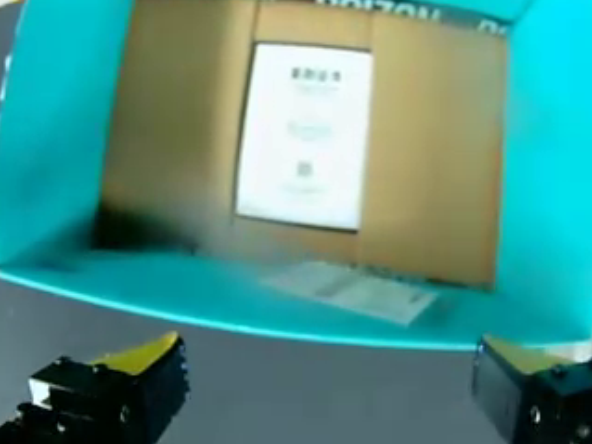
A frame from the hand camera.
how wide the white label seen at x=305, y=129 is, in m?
0.109 m
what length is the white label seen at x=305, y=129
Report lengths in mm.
Approximately 161 mm.
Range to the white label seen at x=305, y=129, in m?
About 0.343 m from the camera.
